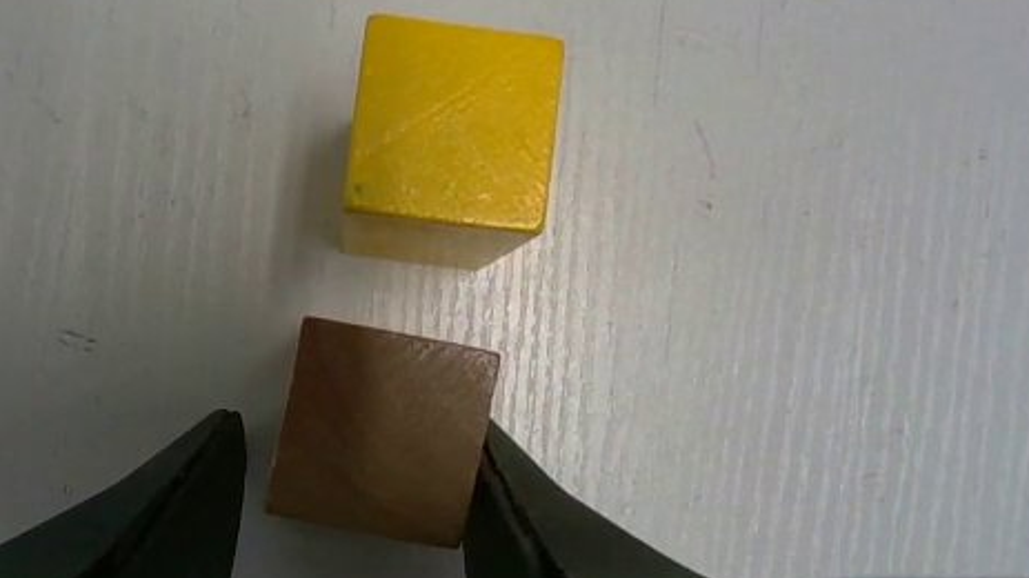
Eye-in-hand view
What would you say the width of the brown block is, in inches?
about 0.9 inches
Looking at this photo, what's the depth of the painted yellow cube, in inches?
about 4.1 inches
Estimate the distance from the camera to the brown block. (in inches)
about 4.1 inches
